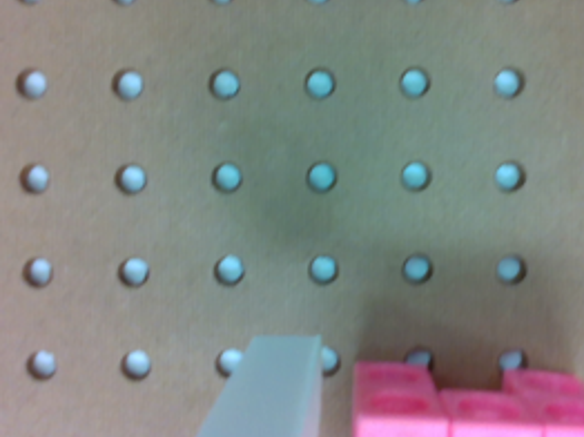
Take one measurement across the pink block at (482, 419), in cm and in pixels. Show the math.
Real span ≈ 1.7 cm
Opposite edges: (451, 419), (533, 419)
Span in pixels = 533 - 451 = 82 px
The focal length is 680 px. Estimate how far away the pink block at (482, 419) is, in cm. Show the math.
Depth = focal length * real span / span in pixels = 680 * 1.7 / 82 = 14.1 cm
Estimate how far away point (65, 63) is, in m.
0.169
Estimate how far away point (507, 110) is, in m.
0.169
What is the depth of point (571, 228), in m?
0.171
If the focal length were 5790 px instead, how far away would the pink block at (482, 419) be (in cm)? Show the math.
Depth = focal length * real span / span in pixels = 5790 * 1.7 / 82 = 120.0 cm
